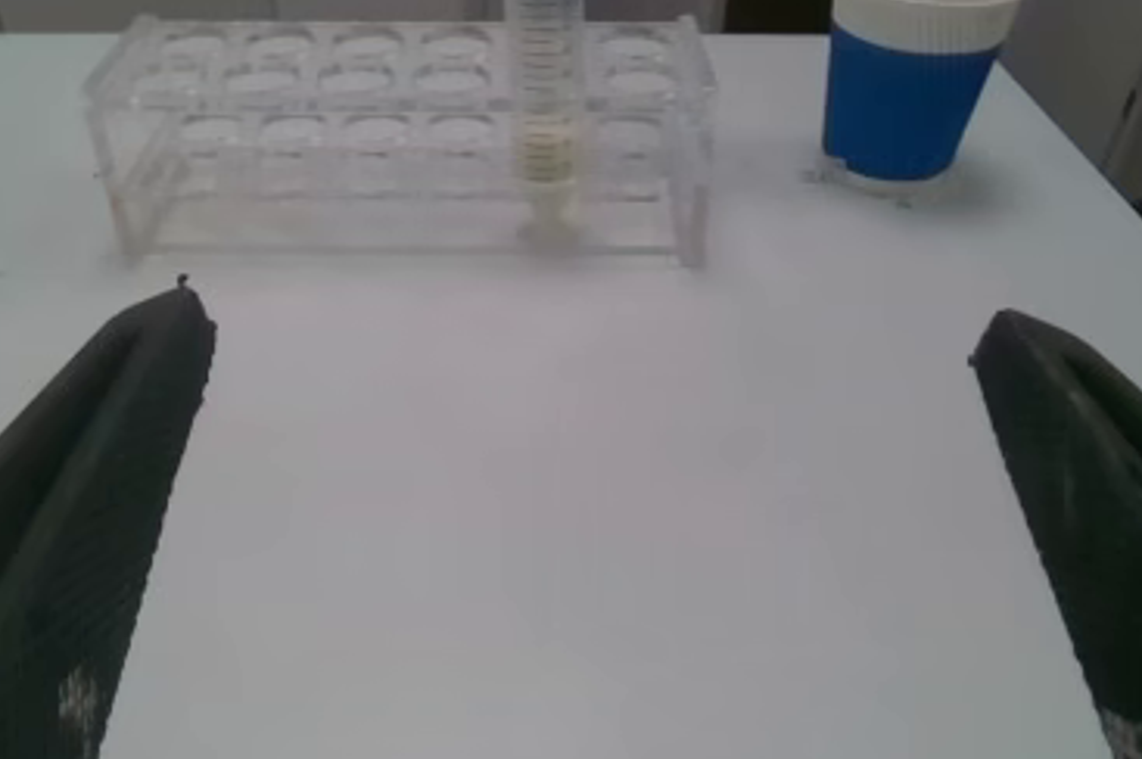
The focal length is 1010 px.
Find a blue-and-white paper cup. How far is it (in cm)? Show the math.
Location: (907, 76)
Endpoints: (828, 60), (987, 71)
Size in pixels = √((987 − 828)² + (71 − 60)²) = 159 px
Actual size ≈ 6.4 cm
Distance from the camera = focal length × actual size ÷ size in pixels = 1010 × 6.4 ÷ 159 = 40.7 cm
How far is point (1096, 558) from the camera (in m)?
0.10
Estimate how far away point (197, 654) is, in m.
0.27
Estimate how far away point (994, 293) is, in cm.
39.8
